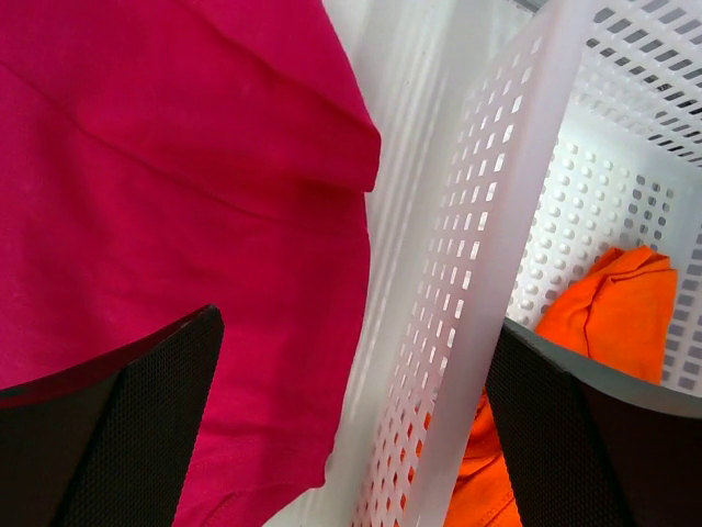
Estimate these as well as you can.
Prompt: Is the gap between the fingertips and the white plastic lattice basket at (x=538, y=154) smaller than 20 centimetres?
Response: Yes.

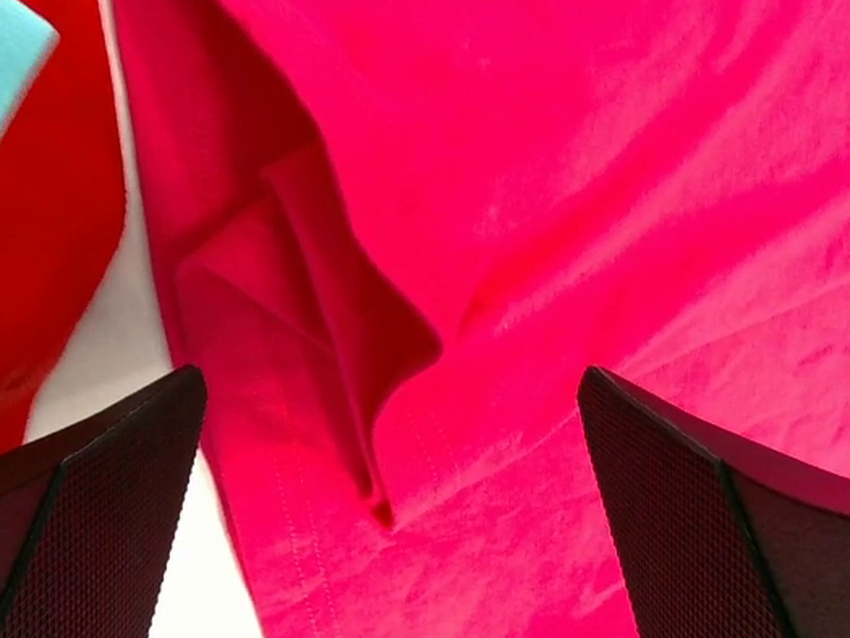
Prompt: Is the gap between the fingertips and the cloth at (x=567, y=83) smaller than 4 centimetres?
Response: No.

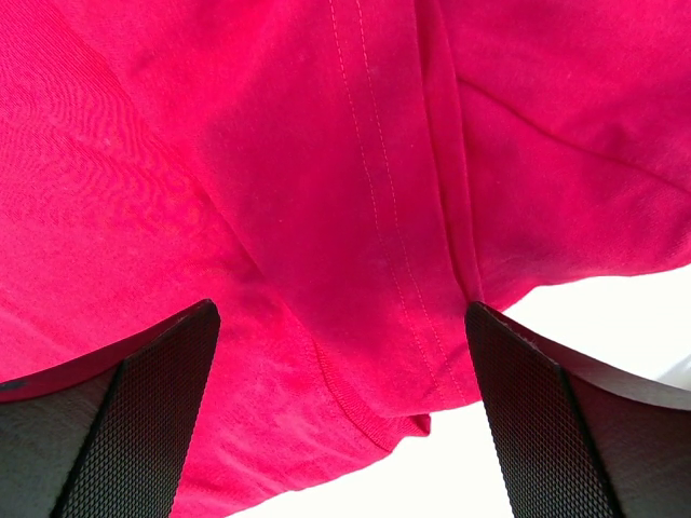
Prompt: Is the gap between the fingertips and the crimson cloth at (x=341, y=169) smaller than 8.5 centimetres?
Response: Yes.

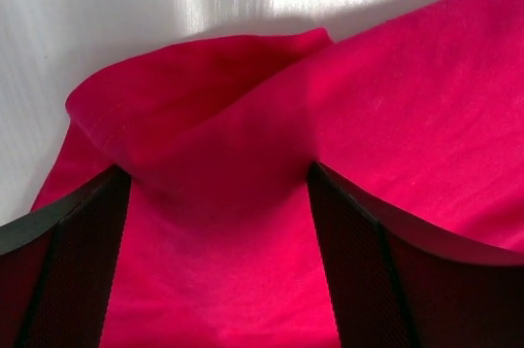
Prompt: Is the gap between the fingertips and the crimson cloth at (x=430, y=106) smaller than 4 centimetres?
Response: No.

